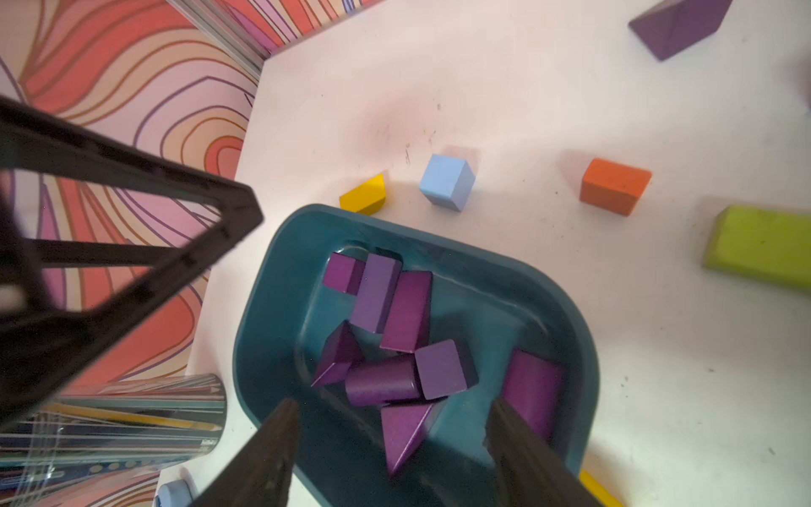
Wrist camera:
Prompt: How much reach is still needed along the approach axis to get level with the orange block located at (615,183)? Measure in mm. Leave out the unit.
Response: 102

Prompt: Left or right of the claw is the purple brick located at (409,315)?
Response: right

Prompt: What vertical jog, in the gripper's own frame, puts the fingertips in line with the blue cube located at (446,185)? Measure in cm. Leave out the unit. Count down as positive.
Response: -3

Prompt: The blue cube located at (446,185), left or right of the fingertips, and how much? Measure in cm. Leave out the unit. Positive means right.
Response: +4

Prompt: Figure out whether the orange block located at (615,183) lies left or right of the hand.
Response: right

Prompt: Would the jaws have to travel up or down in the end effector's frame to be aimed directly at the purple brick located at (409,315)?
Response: down

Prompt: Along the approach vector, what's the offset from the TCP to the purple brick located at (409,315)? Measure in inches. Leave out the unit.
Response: 5

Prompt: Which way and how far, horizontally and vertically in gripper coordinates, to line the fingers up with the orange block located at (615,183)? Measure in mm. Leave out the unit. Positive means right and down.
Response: +128, -48

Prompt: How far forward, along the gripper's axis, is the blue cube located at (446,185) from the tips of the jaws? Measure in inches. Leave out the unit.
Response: 6

